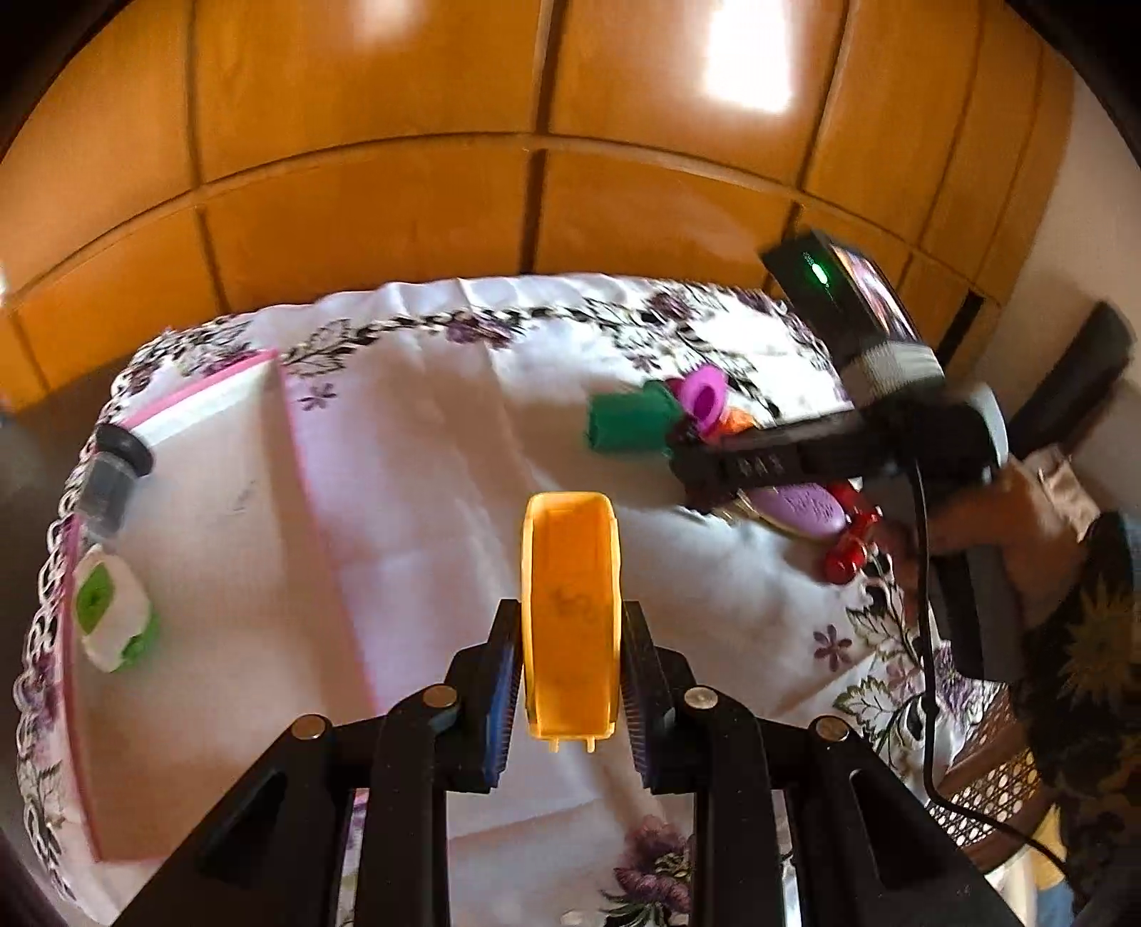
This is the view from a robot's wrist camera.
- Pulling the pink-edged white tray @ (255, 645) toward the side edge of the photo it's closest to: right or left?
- left
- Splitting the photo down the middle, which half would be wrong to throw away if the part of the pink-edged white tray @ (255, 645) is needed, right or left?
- left
